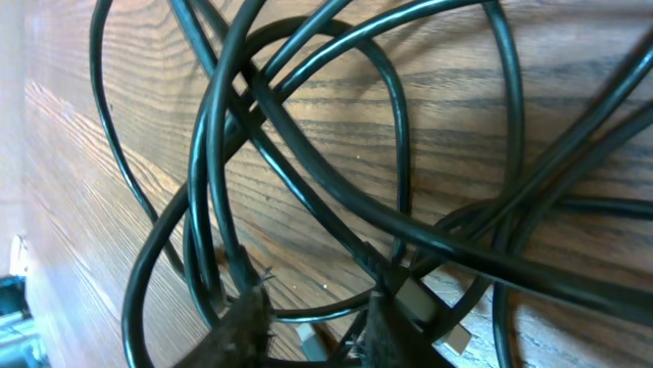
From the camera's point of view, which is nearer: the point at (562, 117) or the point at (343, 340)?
The point at (562, 117)
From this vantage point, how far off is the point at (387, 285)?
9.3 centimeters
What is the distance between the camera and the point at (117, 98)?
29.1 centimeters
